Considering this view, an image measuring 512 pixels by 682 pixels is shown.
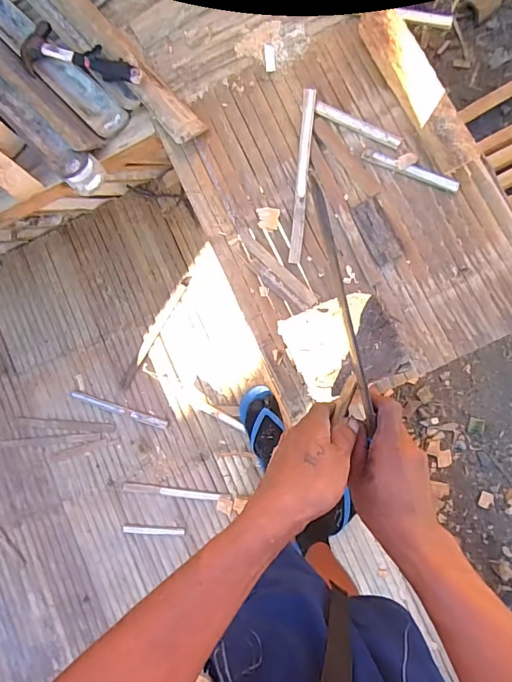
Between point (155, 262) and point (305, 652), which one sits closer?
point (305, 652)

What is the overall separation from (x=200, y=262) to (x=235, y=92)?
0.533 meters

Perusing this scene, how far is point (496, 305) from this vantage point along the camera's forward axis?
727 mm

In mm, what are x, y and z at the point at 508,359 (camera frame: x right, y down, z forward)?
(839, 62, 1443)

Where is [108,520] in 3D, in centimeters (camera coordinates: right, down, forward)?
(-42.1, 51.4, 124.3)

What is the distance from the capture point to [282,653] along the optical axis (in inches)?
18.65

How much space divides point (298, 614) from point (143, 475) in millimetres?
803

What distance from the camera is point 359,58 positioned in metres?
0.799

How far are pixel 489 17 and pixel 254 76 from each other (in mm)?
1398

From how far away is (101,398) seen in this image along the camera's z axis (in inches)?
50.45

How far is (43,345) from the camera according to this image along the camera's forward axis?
51.40 inches

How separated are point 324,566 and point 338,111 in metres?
0.963

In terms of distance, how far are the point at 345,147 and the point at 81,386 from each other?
0.979 meters

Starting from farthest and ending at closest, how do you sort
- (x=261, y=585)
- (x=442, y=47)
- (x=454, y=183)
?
(x=442, y=47) → (x=454, y=183) → (x=261, y=585)

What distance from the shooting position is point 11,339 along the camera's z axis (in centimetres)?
132.8

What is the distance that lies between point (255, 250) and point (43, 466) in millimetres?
945

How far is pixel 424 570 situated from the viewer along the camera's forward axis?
0.350 m

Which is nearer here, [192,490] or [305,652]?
[305,652]

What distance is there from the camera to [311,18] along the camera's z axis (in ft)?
2.702

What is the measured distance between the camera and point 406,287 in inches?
29.39

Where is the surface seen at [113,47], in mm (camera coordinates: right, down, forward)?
(-269, -556, 822)

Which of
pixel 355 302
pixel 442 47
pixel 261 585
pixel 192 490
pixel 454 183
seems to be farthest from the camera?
pixel 442 47

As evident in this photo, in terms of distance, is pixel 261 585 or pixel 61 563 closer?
pixel 261 585
